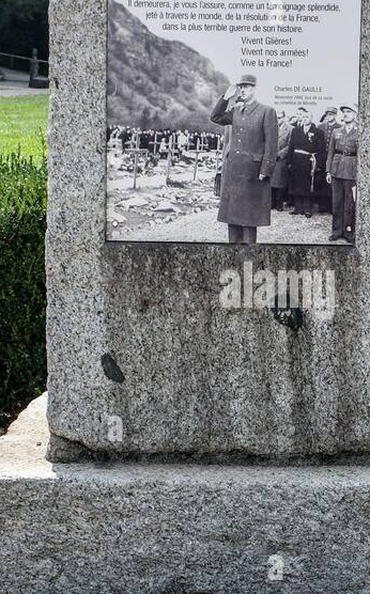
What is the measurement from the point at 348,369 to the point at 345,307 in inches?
9.3

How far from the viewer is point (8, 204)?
24.0ft

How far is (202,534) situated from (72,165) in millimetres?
1447

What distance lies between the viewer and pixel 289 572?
5.01m

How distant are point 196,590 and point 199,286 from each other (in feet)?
3.68

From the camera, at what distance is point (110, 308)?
16.9ft

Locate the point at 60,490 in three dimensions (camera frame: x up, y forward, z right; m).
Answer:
(-0.70, 4.99, -0.45)

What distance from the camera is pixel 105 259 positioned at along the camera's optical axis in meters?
5.15

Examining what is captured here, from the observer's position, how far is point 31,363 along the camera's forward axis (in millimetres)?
7396

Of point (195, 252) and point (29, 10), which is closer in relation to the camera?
point (195, 252)

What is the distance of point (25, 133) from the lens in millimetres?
23441

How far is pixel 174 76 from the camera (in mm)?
5050

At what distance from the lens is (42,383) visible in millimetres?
7463

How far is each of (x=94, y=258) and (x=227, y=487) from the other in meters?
0.99

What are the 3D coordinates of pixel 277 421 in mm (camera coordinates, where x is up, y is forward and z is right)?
(-470, 5152, 348)

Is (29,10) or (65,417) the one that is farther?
(29,10)

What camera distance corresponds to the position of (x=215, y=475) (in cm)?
504

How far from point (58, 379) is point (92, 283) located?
388mm

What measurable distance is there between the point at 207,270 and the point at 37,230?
2.30m

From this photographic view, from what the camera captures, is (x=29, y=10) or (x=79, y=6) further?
(x=29, y=10)

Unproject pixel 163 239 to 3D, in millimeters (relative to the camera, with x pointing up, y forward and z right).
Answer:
(213, 5140, -81)
